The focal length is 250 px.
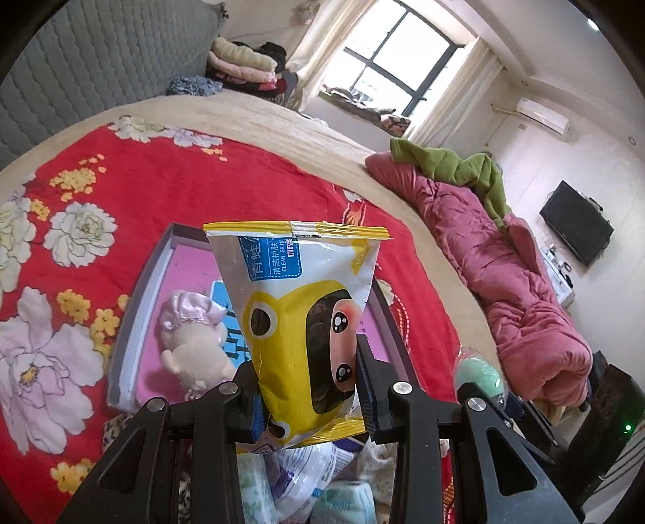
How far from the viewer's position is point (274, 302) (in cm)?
7.7

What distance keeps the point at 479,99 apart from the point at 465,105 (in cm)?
25.8

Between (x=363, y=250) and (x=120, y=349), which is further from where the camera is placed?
(x=120, y=349)

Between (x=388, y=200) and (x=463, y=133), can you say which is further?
(x=463, y=133)

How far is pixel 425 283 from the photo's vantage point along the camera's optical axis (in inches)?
20.68

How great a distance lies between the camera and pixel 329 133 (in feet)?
4.373

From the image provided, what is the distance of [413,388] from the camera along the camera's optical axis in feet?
0.250

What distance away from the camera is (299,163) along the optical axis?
0.660 metres

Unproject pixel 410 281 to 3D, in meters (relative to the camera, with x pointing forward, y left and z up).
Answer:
(0.488, -0.191, -0.011)

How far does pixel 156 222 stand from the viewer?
0.274m

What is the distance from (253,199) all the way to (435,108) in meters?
2.982

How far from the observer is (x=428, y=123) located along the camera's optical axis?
2.355 meters

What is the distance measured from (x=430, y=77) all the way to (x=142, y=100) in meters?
3.673

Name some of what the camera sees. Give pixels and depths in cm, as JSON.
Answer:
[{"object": "red flowered blanket", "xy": [161, 181], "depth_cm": 32.3}, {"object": "satin bonnet", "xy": [191, 309], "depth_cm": 19.4}, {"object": "pink-lined box", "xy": [141, 290], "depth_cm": 19.2}]

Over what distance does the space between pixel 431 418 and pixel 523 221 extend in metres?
0.927

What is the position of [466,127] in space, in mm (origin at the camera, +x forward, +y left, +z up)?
(2390, -1930, 1943)

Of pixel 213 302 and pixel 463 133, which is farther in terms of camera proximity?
pixel 463 133

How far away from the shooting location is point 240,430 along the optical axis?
6.3 centimetres
